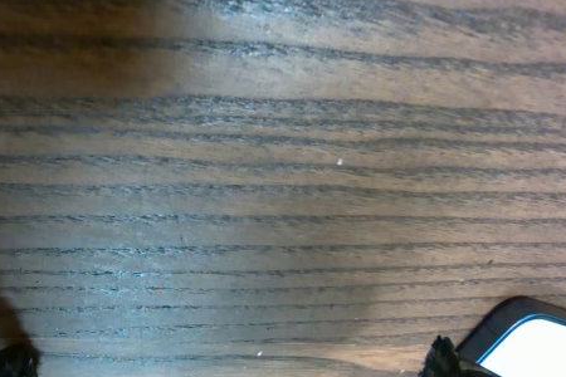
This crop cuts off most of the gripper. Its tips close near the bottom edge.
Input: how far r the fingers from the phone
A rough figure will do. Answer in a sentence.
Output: The phone is located 12 cm from the end effector's fingertips.
